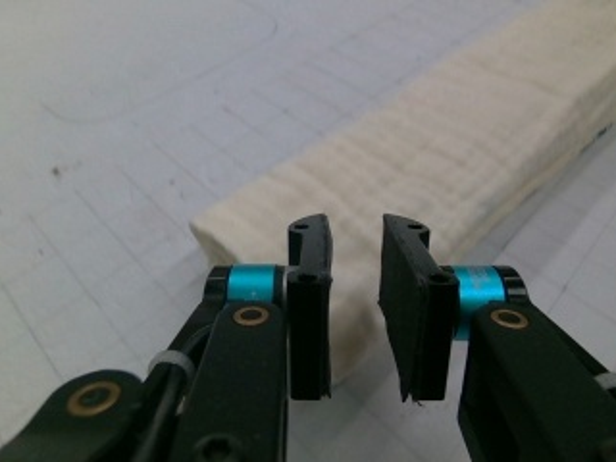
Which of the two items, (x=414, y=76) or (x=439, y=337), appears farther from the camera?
(x=414, y=76)

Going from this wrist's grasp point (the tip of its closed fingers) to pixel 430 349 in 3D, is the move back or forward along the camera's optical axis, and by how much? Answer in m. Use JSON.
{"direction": "back", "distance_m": 0.038}

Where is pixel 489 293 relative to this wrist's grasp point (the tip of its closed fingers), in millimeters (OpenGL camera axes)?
(23, -4, 36)

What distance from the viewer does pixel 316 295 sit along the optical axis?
0.07m

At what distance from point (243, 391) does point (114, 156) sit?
16.5cm

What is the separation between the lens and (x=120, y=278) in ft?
0.49

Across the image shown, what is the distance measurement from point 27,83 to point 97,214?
113mm

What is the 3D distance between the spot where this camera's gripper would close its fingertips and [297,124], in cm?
10.7

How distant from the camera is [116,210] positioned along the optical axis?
0.554 feet

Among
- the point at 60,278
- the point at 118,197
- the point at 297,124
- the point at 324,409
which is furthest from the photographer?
the point at 297,124

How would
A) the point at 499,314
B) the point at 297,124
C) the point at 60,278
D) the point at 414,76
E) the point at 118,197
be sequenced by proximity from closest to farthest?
the point at 499,314
the point at 60,278
the point at 118,197
the point at 297,124
the point at 414,76

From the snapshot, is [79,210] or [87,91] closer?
[79,210]

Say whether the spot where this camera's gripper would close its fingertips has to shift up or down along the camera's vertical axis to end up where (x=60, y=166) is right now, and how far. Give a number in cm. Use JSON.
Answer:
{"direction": "up", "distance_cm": 3.6}

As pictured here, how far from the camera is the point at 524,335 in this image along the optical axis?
6.4 cm

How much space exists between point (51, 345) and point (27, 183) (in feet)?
0.27

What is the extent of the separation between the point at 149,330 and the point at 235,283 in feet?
0.23

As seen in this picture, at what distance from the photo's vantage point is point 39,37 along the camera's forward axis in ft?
0.83

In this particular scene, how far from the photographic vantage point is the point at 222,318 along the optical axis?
0.225 feet

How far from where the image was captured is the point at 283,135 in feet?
0.64

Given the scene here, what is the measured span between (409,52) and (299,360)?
0.707ft

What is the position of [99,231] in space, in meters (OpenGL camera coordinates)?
(-0.081, 0.000, -0.162)

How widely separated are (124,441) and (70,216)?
0.14 m

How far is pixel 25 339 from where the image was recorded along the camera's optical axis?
0.14 meters

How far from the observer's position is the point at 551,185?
0.577ft

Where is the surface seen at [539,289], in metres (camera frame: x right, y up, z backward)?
(0.082, -0.021, -0.145)

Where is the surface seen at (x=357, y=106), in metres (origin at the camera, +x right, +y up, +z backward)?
(0.025, 0.062, -0.210)
